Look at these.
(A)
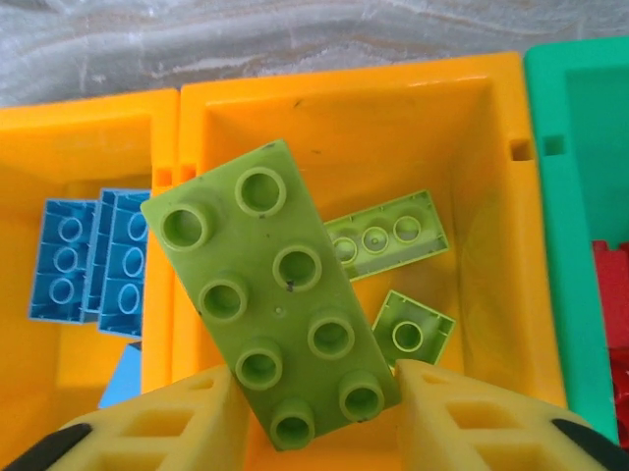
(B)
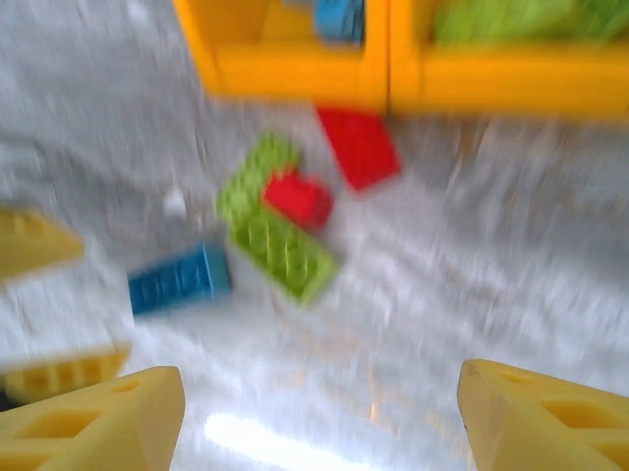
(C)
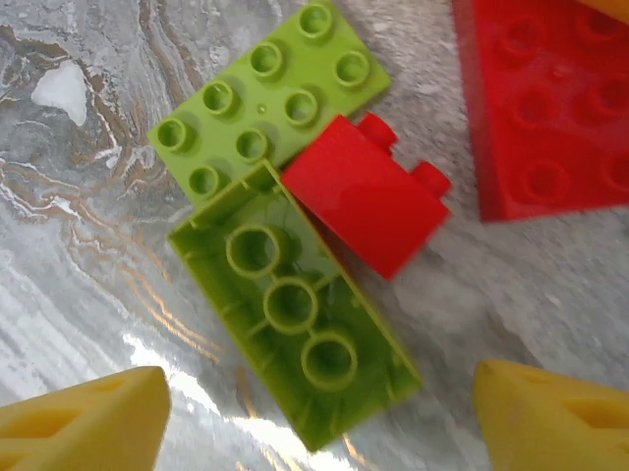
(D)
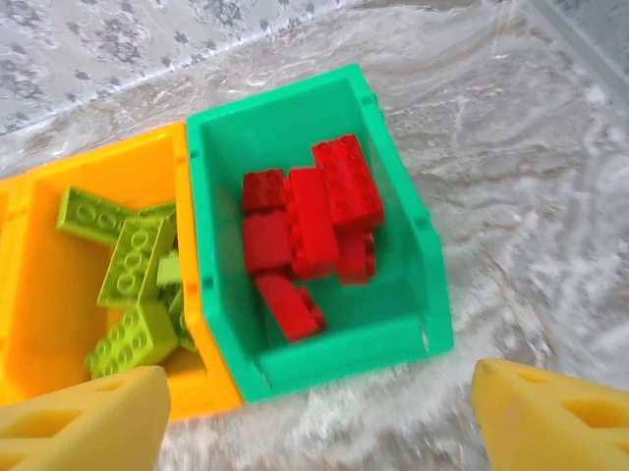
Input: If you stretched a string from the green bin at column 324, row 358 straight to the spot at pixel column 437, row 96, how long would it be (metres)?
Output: 0.239
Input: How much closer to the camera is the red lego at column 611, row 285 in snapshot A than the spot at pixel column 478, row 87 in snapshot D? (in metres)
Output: 0.169
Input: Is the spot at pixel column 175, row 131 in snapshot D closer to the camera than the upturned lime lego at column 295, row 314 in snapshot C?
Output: No.
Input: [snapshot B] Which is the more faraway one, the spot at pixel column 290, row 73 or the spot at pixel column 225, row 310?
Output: spot at pixel column 225, row 310
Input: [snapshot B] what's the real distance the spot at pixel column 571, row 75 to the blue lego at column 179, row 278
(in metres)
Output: 0.230
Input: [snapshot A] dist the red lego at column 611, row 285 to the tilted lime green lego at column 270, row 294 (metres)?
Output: 0.143
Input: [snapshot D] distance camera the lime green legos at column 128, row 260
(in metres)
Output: 0.262
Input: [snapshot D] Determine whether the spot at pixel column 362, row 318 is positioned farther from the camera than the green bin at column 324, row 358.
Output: Yes.
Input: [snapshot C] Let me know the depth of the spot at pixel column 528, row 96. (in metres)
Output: 0.086
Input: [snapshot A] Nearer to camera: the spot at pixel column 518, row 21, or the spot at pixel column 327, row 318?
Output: spot at pixel column 327, row 318
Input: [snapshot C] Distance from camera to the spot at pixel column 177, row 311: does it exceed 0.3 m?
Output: No.
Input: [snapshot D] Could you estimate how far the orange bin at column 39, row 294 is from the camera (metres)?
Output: 0.233
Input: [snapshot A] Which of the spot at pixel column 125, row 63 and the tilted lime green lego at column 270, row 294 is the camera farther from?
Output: spot at pixel column 125, row 63
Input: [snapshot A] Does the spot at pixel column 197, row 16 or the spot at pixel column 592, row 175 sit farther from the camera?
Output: spot at pixel column 197, row 16
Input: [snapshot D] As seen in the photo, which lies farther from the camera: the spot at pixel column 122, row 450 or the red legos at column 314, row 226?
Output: red legos at column 314, row 226
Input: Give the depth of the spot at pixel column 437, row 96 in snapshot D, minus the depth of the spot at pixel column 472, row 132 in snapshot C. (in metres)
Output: 0.219
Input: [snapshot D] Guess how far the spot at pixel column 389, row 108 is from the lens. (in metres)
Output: 0.327
